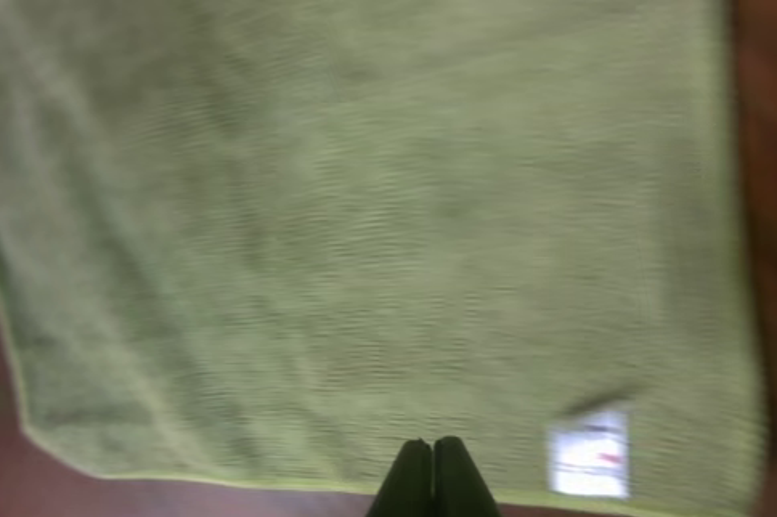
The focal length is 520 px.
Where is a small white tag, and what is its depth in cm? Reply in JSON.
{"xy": [588, 468], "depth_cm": 17.2}
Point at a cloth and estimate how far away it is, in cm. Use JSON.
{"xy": [353, 219], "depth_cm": 17.8}
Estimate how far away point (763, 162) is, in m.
0.134
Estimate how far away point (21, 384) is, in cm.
26.7
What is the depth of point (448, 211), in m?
0.166
